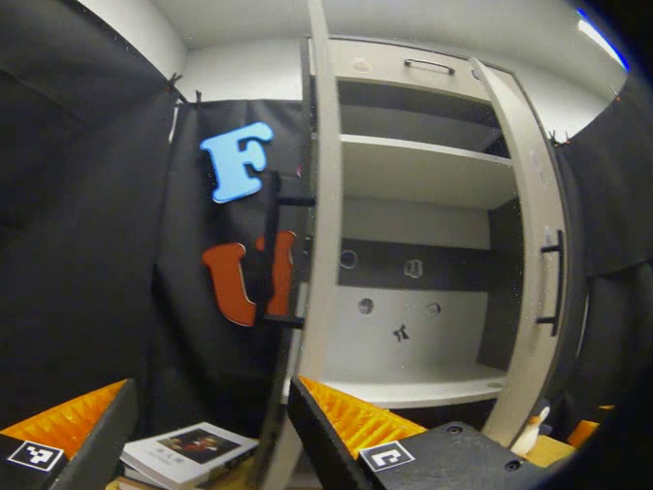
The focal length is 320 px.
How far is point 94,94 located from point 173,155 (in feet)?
1.259

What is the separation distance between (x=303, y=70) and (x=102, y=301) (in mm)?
717

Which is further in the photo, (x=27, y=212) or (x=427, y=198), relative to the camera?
(x=427, y=198)

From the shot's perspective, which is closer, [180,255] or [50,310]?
[50,310]

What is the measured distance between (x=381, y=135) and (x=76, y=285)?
79.2 centimetres

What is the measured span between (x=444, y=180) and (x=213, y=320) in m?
0.722

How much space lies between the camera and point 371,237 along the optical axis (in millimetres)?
685

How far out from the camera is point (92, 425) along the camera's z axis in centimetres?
7.1

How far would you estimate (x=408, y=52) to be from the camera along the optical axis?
53.6 cm

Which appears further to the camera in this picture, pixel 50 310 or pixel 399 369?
pixel 399 369

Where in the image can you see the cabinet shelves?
(421, 173)

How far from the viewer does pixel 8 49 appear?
0.227m

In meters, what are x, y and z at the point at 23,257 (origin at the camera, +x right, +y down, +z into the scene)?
(-0.540, 0.027, 0.374)

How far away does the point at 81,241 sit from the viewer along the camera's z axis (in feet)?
1.728

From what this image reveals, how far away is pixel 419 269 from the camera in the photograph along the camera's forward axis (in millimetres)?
687

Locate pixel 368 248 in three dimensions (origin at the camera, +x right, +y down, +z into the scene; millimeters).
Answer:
(92, 9, 681)

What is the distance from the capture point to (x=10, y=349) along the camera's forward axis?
0.320m

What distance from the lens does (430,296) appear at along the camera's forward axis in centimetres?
68.4
